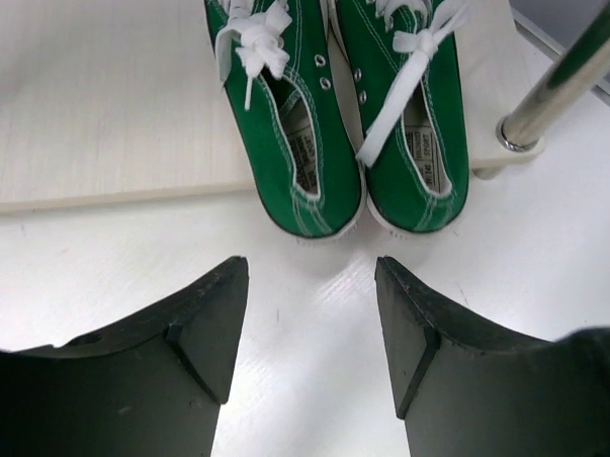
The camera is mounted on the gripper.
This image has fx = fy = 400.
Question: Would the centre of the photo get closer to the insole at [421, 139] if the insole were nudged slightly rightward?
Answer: no

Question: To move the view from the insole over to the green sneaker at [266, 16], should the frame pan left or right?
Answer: left

